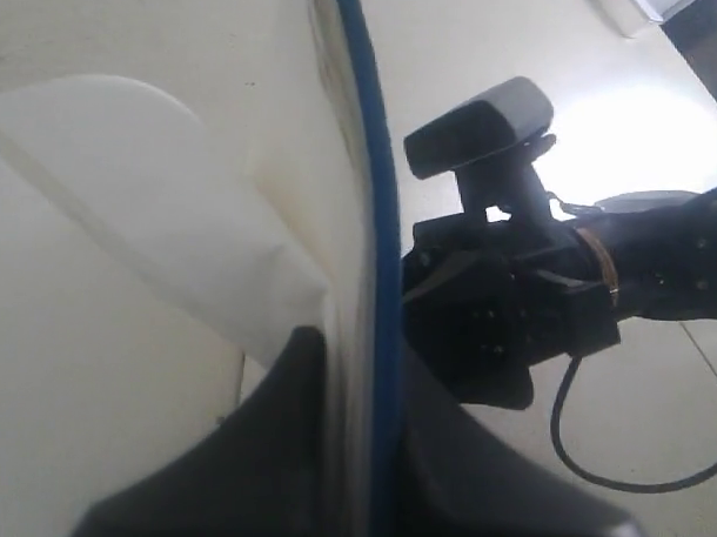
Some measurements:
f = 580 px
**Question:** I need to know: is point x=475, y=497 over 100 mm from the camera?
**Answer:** No

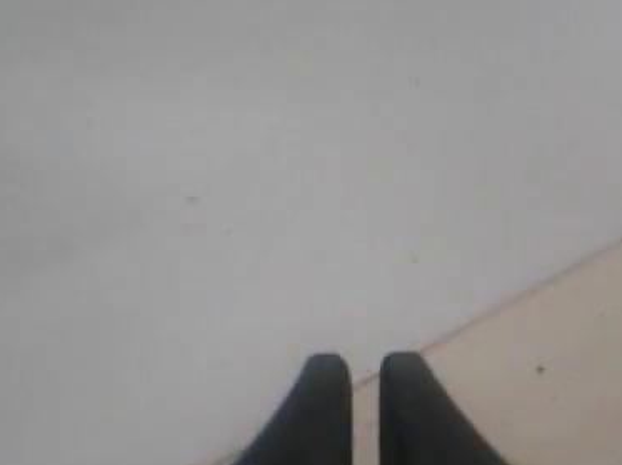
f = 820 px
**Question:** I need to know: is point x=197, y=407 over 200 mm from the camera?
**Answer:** Yes

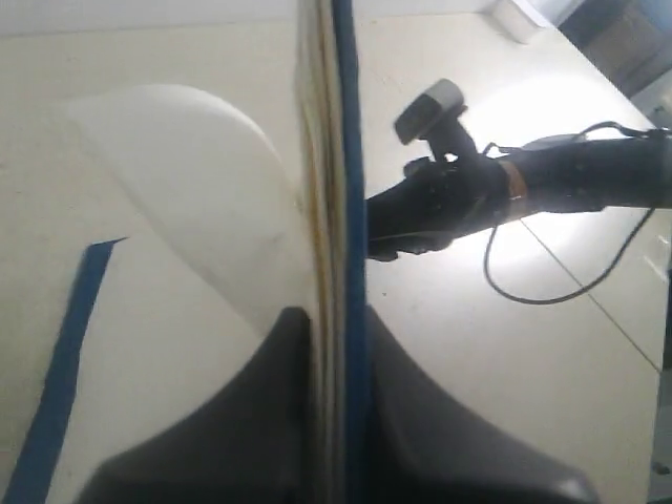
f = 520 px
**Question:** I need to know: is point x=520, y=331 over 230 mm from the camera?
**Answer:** Yes

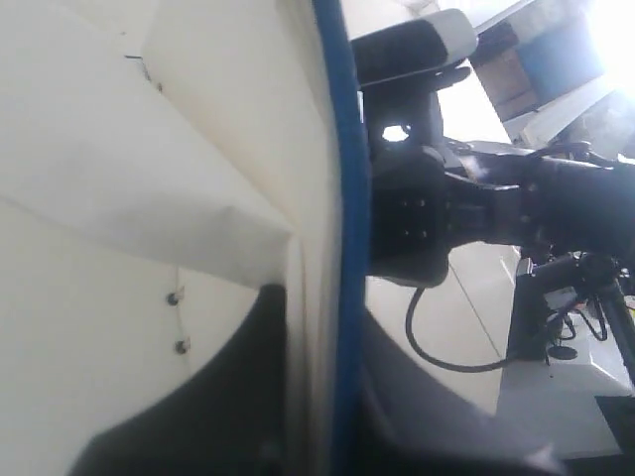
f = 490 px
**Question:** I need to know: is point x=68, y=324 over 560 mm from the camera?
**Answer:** No

